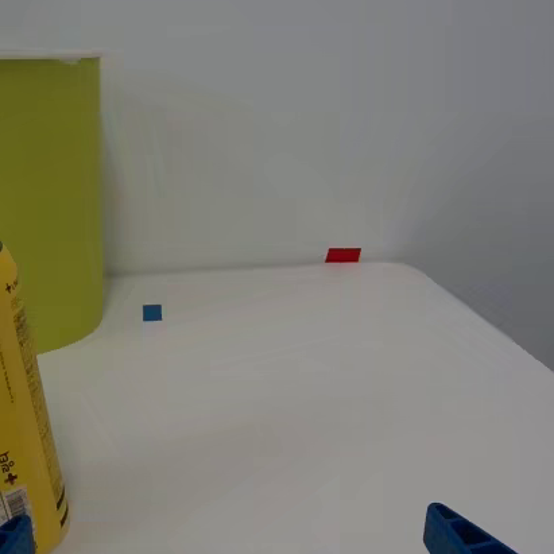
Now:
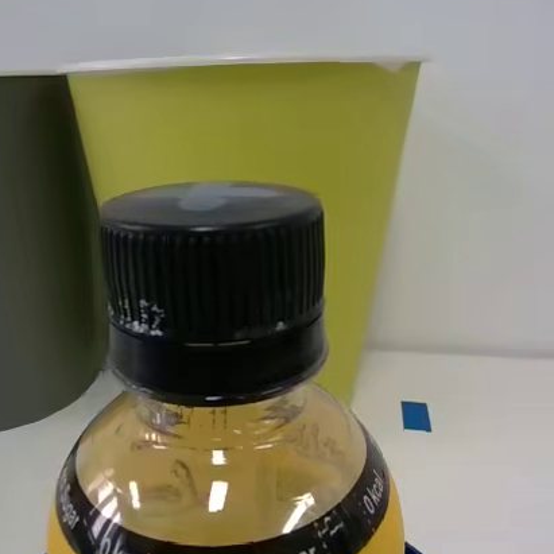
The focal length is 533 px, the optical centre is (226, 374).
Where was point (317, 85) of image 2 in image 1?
[19, 74]
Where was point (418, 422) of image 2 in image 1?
[154, 316]
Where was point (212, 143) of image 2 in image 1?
out of view
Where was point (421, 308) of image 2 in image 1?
[153, 238]
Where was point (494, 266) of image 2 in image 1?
[197, 202]
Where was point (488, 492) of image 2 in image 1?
[195, 347]
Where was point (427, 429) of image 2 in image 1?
[160, 319]
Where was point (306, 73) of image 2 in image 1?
[10, 66]
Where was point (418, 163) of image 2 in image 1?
[129, 128]
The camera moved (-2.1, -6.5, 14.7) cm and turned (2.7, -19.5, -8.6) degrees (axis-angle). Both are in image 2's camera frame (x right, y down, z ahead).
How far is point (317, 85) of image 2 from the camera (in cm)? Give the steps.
Match in image 1: (19, 74)
Lens distortion: too large to triangulate
Depth ≈ 22.4 cm
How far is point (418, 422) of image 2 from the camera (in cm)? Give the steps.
Match in image 1: (154, 316)
Lens distortion: small
With the camera's turn undone = (154, 316) rotated by (-2.7, 19.5, 8.6) degrees = (344, 344)
Disparity in y = 344 - 422 = -78 px
Pixels from centre = 344 - 374 = -30 px
Depth = (focal length × move down - pixels from centre × move ahead) / disparity = (533 × (-6.5) - (-30) × 14.7) / (-78) = (-3464.5 - (-441)) / (-78) = -3023.5 / (-78) = 38.8 cm
